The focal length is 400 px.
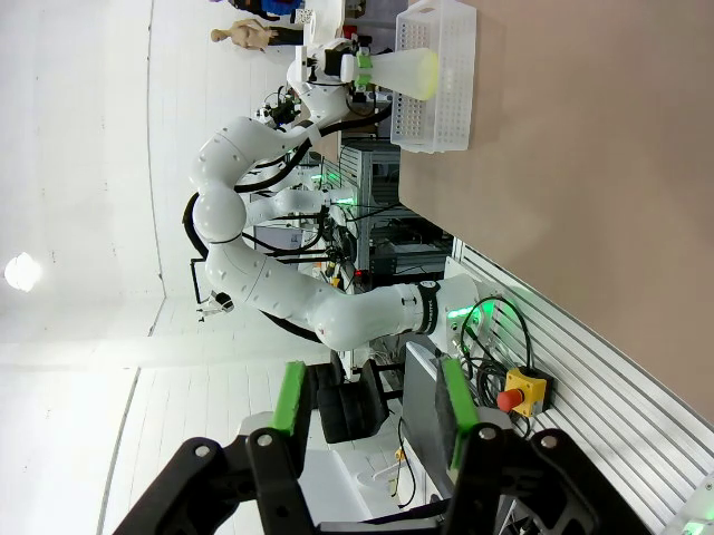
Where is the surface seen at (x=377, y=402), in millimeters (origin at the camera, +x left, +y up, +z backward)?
(-110, -829, -2444)

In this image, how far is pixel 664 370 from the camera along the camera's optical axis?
12.91 inches

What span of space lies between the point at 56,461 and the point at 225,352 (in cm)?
184.5

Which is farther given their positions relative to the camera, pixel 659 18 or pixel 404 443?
pixel 404 443

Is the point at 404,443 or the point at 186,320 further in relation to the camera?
the point at 186,320

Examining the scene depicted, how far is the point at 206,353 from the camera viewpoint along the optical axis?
349.3cm

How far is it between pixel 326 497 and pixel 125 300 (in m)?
3.488

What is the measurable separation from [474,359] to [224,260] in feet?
1.925

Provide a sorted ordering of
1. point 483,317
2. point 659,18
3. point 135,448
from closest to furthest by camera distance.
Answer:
point 659,18, point 483,317, point 135,448

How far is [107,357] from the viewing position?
323.6cm

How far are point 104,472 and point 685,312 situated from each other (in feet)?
10.056

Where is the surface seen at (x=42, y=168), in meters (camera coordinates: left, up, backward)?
(3.541, 1.138, -3.427)

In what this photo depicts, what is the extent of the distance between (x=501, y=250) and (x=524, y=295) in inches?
7.99

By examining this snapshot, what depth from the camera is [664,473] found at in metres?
0.418

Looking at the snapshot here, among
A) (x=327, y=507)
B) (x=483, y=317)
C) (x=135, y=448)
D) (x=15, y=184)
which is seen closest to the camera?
(x=483, y=317)

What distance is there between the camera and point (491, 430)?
9.7 cm

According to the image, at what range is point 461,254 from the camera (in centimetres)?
100.6

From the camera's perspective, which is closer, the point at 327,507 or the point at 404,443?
the point at 404,443

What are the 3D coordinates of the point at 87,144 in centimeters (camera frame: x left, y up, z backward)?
(299.7, 139.1, -359.3)

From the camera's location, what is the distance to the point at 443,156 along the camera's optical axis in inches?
30.57

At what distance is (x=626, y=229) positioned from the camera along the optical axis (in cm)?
37.7

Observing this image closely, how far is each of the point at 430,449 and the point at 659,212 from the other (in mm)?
966

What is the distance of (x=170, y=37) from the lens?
141.88 inches
